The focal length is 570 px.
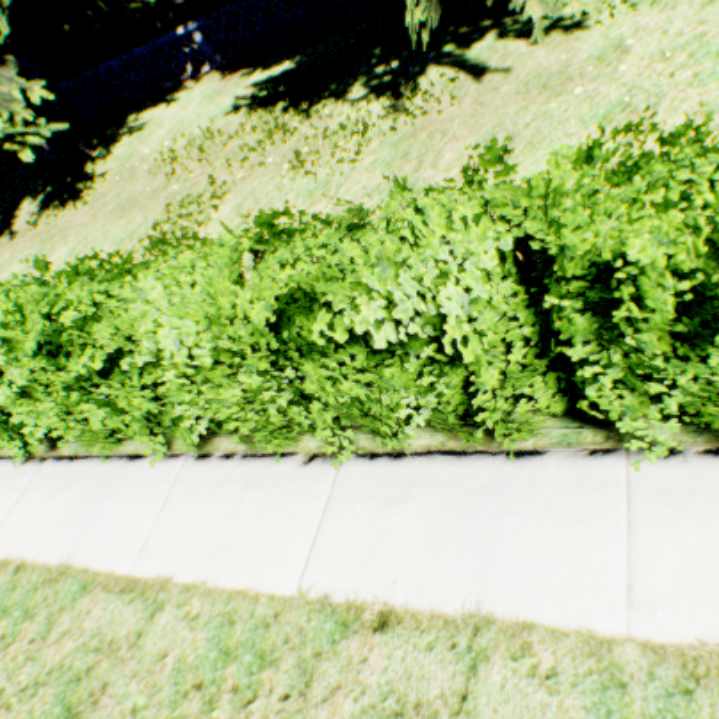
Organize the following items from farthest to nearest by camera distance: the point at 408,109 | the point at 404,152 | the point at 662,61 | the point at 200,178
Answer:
the point at 200,178, the point at 408,109, the point at 404,152, the point at 662,61

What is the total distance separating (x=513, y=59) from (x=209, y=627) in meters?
8.14

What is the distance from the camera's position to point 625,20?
750cm

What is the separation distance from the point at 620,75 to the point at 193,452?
21.1 feet

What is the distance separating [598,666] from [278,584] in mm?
2292

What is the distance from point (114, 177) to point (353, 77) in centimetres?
584

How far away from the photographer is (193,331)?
13.2 ft

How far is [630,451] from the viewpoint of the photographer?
3.56 m

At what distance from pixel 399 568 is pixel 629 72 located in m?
6.32

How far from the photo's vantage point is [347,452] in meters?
4.52

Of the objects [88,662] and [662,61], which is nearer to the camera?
[88,662]

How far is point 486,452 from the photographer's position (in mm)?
4073

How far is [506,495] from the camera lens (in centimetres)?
378

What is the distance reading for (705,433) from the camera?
3.39m

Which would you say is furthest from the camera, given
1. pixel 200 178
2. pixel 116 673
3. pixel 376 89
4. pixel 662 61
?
pixel 200 178

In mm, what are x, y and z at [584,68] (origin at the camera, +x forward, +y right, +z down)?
(7177, 2873, -3657)

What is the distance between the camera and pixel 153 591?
15.4ft

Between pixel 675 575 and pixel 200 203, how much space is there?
9.02 m

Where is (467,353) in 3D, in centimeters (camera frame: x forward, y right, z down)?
(304, 59, -3)

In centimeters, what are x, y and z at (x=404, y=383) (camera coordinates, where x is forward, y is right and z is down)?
(383, 32, 17)

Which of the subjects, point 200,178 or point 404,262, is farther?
point 200,178

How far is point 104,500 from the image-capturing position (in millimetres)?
5790
